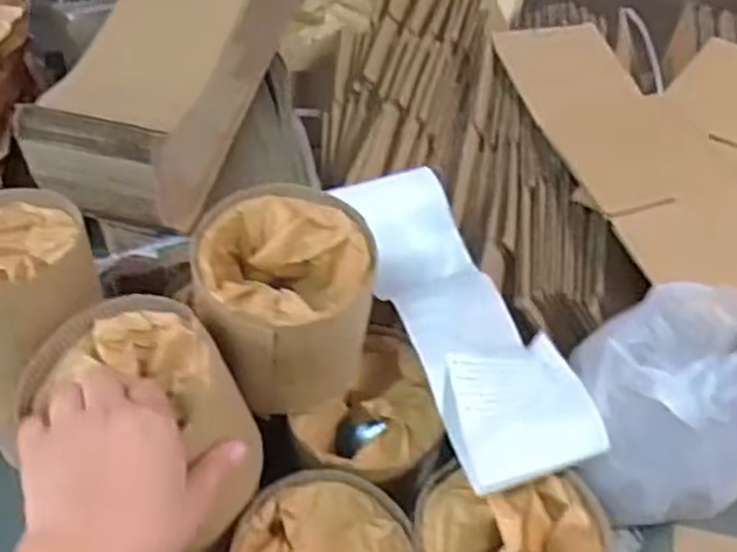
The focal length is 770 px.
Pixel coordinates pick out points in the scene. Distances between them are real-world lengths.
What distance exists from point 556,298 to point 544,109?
20.1cm

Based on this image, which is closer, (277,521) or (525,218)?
(277,521)

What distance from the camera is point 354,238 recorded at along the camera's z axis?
0.51 metres

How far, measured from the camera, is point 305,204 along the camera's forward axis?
51.8cm

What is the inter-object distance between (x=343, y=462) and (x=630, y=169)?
0.35 metres

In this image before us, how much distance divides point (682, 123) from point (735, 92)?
0.06 m

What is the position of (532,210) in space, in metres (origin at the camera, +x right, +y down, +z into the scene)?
(0.137, -0.055, 0.669)

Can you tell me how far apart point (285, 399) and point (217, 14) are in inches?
13.59

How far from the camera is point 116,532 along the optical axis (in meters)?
0.33

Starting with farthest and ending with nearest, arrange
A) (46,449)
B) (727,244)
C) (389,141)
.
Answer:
(389,141)
(727,244)
(46,449)

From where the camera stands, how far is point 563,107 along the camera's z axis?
725 mm

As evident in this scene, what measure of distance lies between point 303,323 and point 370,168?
275 millimetres

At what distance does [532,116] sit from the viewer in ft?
2.40

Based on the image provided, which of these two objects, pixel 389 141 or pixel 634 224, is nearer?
pixel 634 224

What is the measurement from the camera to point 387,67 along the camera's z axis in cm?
81.0

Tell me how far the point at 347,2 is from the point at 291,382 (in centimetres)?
93.7

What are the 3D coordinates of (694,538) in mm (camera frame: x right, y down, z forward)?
(243, 198, 601)

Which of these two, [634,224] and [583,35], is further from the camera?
[583,35]

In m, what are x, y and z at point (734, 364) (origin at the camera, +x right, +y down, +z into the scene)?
(0.216, 0.053, 0.480)

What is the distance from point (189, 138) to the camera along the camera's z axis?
59.4cm

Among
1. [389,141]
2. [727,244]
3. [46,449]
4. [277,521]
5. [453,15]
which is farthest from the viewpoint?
[453,15]

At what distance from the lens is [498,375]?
53.9 centimetres

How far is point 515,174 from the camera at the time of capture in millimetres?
691
